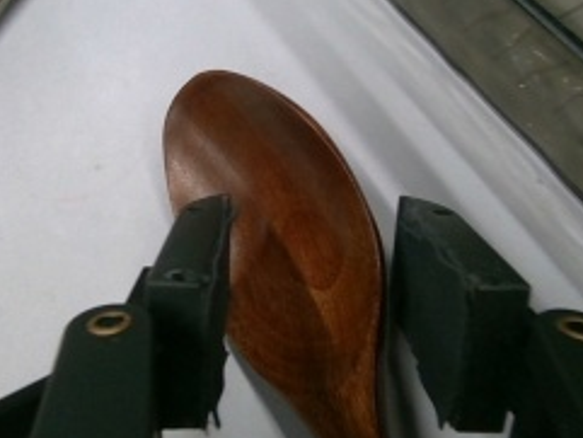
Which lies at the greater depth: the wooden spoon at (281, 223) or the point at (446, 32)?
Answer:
The point at (446, 32).
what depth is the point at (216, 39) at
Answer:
0.143 metres.
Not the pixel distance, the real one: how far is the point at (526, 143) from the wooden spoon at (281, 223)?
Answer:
0.067 metres.
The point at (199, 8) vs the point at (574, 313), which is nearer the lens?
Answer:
The point at (574, 313).
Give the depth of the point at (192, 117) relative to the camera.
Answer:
0.105 metres.
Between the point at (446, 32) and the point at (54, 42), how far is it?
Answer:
0.107 metres.
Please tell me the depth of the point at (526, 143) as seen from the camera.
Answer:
0.125 metres.
